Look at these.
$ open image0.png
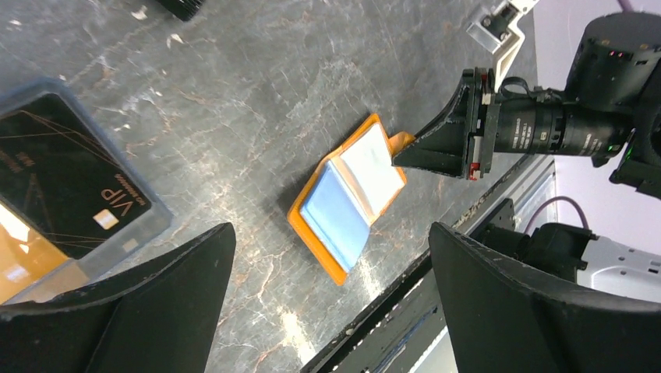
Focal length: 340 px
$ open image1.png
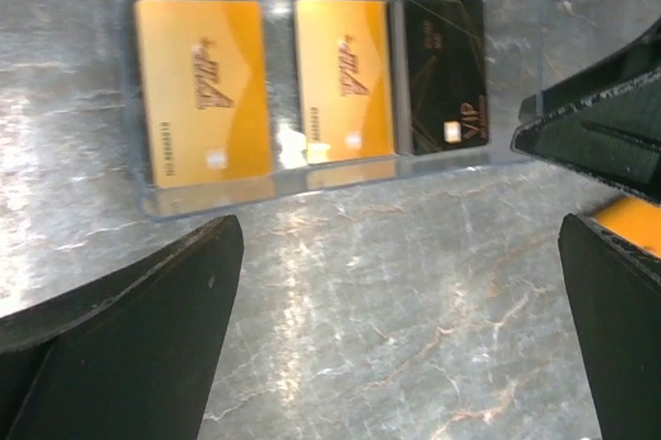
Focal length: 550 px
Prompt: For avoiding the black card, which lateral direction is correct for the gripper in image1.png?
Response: left

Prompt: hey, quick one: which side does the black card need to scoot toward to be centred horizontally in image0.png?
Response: right

